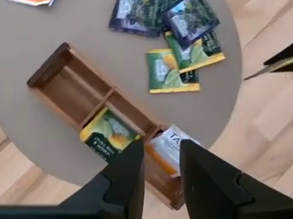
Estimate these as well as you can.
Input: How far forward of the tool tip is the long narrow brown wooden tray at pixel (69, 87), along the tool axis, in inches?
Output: Roughly 10.7 inches ahead of the tips.
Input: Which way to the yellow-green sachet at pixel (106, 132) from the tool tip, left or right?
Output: Confirmed: left.
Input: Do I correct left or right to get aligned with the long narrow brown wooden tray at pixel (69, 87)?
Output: Pretty sure it's left.
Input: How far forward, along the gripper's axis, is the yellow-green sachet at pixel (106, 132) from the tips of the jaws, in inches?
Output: 8.5 inches more.
